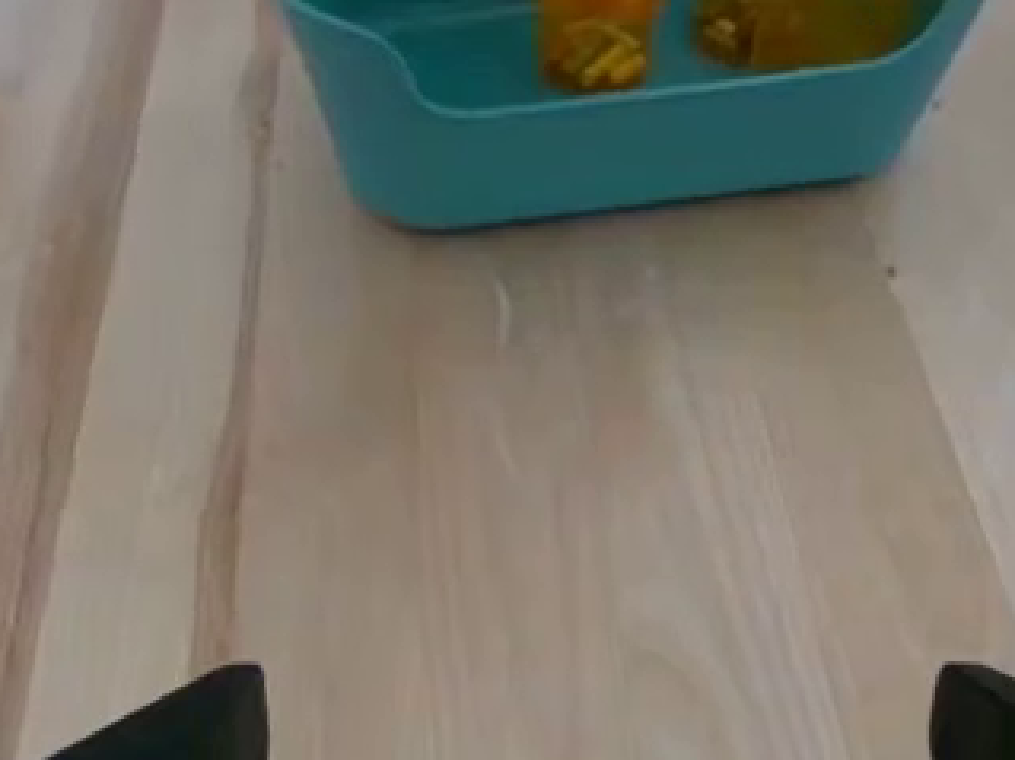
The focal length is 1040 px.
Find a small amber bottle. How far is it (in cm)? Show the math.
Pixel: (580, 42)
Opposite edges: (539, 20), (653, 20)
Span in the image = 653 − 539 = 114 px
Physical span ≈ 3.7 cm
Distance = focal length × physical span / span in the image = 1040 × 3.7 / 114 = 33.8 cm
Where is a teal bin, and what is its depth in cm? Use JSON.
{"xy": [475, 151], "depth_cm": 28.1}
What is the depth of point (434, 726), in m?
0.233
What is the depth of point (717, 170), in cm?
30.2
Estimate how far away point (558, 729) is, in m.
0.231
